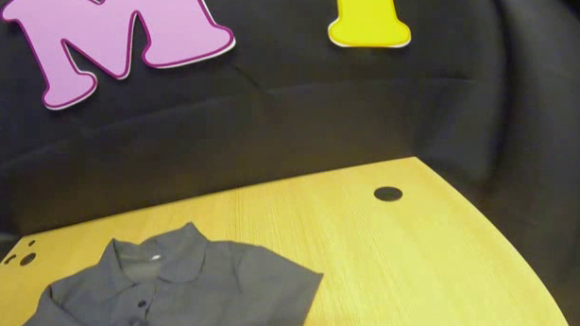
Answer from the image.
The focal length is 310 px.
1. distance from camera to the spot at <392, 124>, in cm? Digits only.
60.8
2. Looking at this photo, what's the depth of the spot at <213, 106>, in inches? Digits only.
20.1
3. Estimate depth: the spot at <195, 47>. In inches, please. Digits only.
17.2
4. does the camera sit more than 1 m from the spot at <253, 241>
nope
